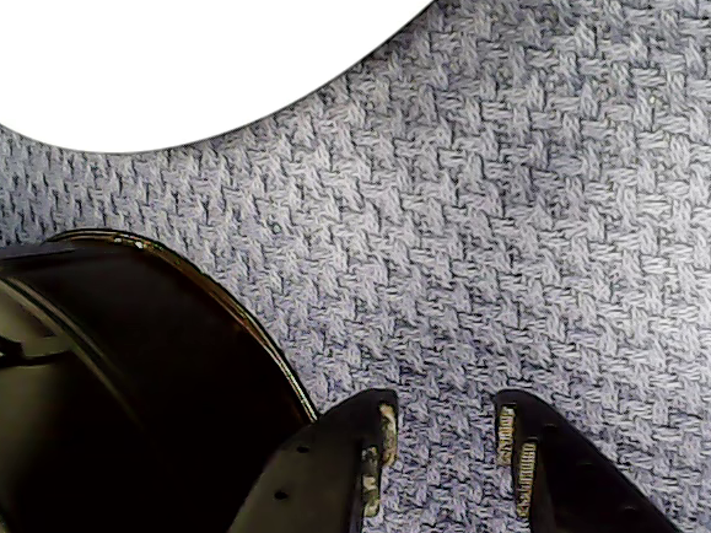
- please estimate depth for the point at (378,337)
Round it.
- 6 inches
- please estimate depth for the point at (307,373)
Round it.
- 7 inches
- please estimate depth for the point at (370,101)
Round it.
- 6 inches
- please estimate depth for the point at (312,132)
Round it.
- 6 inches
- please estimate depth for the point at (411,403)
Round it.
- 6 inches
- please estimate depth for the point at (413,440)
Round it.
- 6 inches
